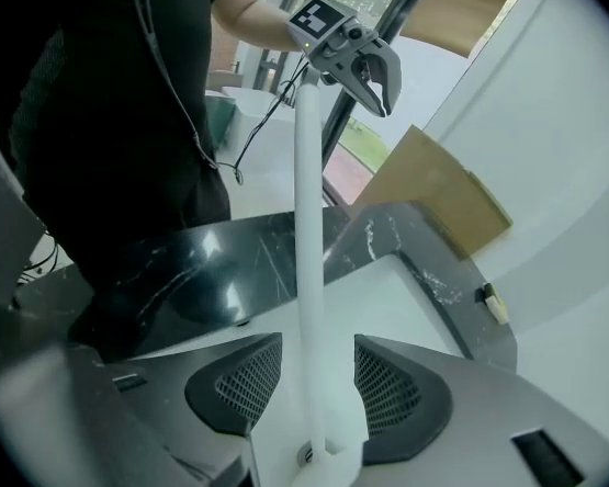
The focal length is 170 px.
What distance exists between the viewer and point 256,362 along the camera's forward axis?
75 millimetres

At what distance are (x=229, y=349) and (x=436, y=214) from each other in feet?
3.344

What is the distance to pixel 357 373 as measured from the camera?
9.1cm

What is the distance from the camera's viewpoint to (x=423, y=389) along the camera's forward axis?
0.042m

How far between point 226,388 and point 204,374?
0.012m

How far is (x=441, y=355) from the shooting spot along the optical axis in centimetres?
5.5

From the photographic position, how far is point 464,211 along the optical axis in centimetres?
60.7

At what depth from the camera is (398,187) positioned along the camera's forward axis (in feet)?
2.881

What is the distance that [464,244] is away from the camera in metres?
0.635

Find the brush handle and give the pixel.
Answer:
(309, 247)

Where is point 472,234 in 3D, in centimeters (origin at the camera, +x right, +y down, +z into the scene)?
(83.3, -5.6, 59.4)

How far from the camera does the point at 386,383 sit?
64 mm

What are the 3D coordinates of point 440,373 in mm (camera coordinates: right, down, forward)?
(57, 56, 45)

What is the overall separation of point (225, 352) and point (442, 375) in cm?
10.2
